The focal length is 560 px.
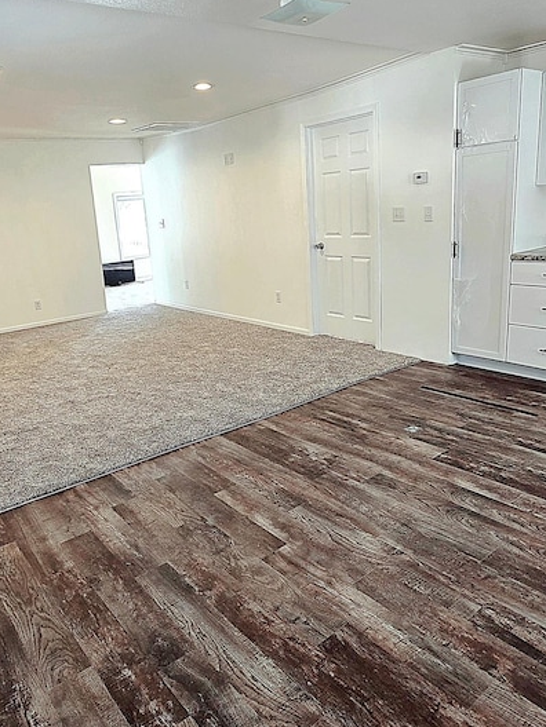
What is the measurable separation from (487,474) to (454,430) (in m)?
0.56

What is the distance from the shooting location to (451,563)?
221cm

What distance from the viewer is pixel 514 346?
4208 mm

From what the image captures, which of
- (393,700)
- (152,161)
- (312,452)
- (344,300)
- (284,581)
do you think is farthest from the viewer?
(152,161)

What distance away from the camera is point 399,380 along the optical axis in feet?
14.2

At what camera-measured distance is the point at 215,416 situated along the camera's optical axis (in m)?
3.78

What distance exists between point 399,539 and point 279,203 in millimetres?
4219

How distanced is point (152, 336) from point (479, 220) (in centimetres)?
359

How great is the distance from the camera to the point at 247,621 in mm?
1943

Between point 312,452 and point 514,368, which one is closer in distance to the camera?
point 312,452

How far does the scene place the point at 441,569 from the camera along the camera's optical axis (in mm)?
2178

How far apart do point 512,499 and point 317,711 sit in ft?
4.75

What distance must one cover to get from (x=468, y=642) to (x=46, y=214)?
6754 mm

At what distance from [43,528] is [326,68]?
12.6ft

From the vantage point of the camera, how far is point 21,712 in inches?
63.5

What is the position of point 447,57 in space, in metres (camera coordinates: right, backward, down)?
(1.25, -4.07, -2.21)

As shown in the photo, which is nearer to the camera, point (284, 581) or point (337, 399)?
point (284, 581)

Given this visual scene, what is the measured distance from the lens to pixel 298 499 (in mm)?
2694

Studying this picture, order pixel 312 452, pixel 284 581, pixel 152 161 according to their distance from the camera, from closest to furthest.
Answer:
pixel 284 581
pixel 312 452
pixel 152 161

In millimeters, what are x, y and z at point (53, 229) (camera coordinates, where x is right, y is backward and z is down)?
(-2823, -7014, -1725)

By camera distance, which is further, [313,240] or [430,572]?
[313,240]

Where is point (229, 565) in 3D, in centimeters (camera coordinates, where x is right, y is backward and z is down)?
(-18, -224, 80)

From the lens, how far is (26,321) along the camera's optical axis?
23.0ft
